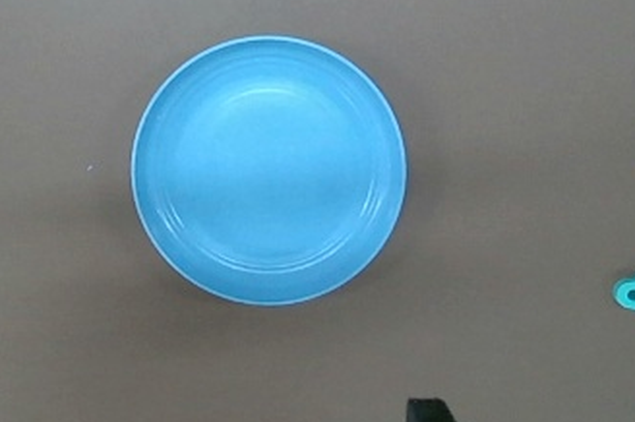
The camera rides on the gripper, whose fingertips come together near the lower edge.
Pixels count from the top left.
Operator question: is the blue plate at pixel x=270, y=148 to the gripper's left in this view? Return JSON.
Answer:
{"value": false}
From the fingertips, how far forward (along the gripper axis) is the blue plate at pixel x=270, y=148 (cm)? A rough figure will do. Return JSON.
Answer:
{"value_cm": 39}
